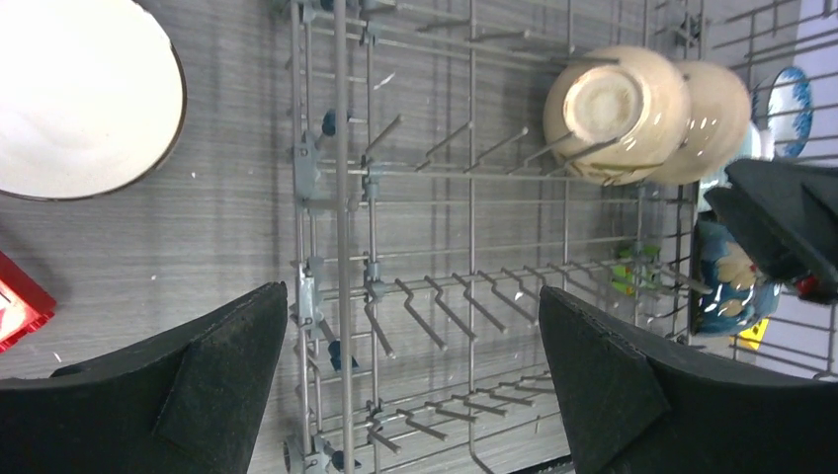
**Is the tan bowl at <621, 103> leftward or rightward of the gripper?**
Looks like right.

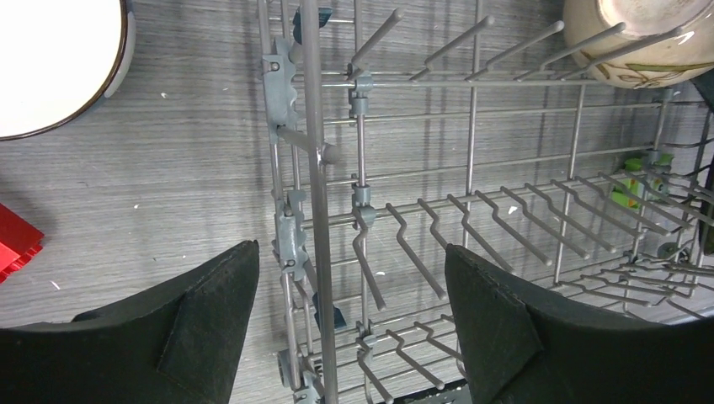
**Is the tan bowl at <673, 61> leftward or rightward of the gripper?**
Looks like right.

